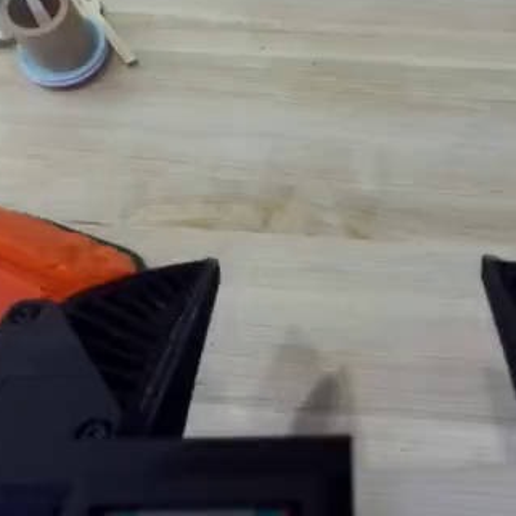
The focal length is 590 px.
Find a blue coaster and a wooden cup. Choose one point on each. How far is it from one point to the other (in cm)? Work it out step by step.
Blue coaster: at (52, 79), depth ≈ 53.3 cm
Wooden cup: at (58, 42), depth ≈ 50.7 cm
Offset across the image ≈ 3.2 cm
Depth offset = 53.3 - 50.7 = 2.6 cm
Straight-line distance = sqrt(offset across the image^2 + depth offset^2) = sqrt(3.2^2 + 2.6^2) = 4.1 cm
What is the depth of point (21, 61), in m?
0.54
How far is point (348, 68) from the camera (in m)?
0.56
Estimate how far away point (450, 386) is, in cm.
43.2
